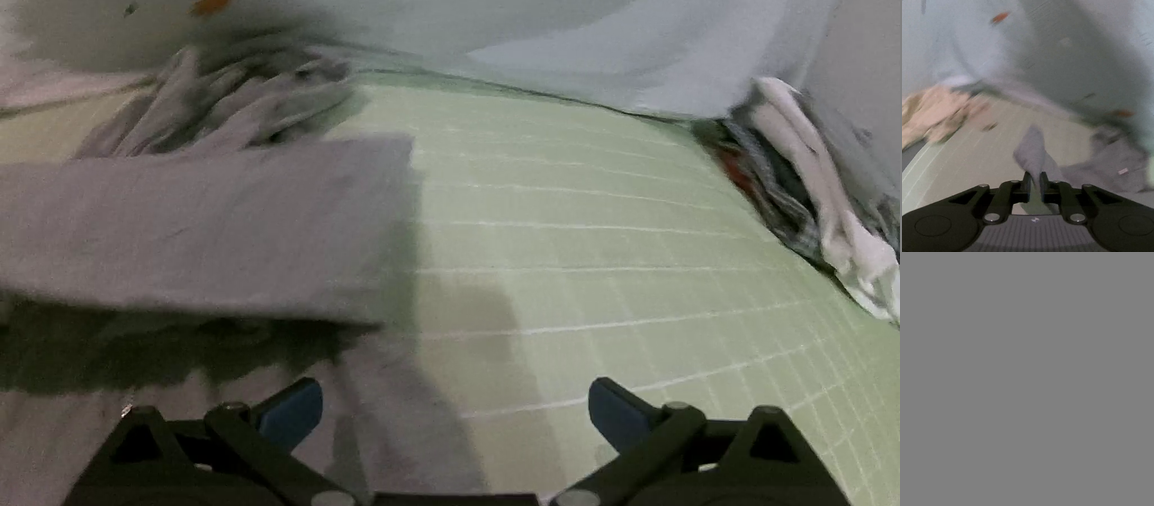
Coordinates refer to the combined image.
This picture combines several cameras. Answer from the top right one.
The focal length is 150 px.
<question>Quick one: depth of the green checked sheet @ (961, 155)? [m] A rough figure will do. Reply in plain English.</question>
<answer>The green checked sheet @ (961, 155) is at a depth of 0.29 m.</answer>
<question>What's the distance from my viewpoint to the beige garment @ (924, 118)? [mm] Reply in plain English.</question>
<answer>The beige garment @ (924, 118) is at a depth of 299 mm.</answer>
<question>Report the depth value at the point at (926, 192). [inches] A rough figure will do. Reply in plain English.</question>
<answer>The point at (926, 192) lies at roughly 8 in from the camera.</answer>
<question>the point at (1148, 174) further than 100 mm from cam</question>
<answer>yes</answer>
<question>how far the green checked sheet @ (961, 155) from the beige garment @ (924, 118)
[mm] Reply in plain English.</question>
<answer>The straight-line distance between the green checked sheet @ (961, 155) and the beige garment @ (924, 118) is 147 mm.</answer>
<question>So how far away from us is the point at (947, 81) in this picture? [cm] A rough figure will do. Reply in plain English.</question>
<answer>The point at (947, 81) appears at a camera distance of 44 cm.</answer>
